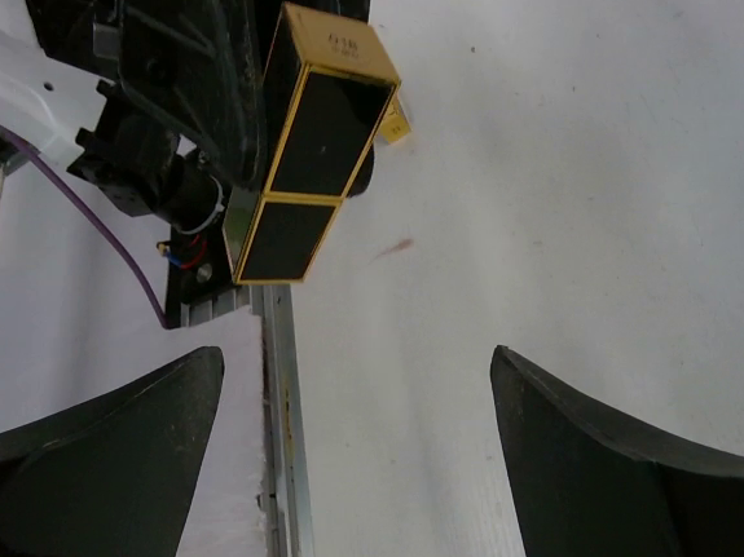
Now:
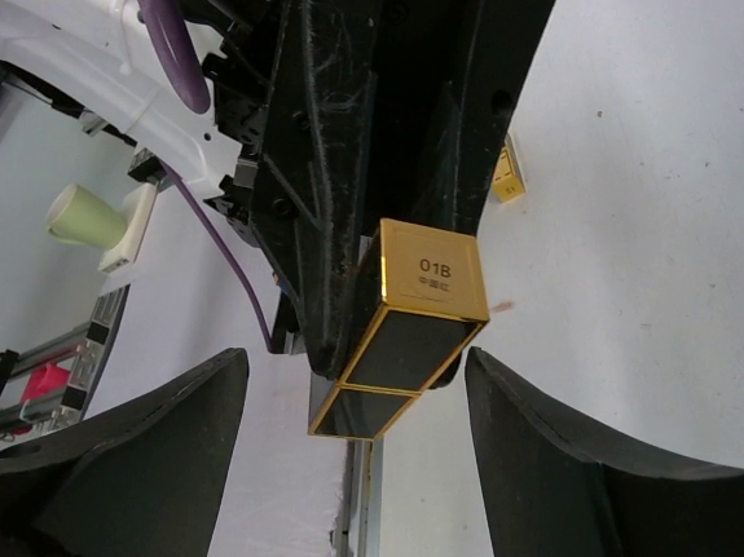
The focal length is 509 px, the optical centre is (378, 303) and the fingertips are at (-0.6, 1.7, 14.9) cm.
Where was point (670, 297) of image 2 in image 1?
[556, 214]
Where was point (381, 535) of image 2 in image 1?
[309, 486]
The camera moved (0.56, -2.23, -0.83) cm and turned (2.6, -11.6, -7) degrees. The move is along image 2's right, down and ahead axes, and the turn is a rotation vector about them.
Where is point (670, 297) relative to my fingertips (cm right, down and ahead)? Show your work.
Match in image 1: (556, 214)
Lens distortion: small
Without the rotation = (556, 214) rotated by (-2.6, 11.6, 7) degrees = (690, 261)
Parallax in y = 261 - 297 = -36 px
Pixels from centre = 261 - 303 = -42 px
Depth = (focal length * move down - pixels from centre * move ahead) / parallax = (509 * (-2.23) - (-42) * (-0.83)) / (-36) = (-1135.07 - 34.86) / (-36) = -1169.93 / (-36) = 32.5 cm
Right of the camera ≈ 18.9 cm
Down from the camera ≈ -0.4 cm
From the fingertips = (right, down, depth) - fingertips = (18.9, -0.4, 32.5) - (-0.6, 1.7, 14.9) = (19.5, -2.1, 17.6) cm
Between the fingers? no
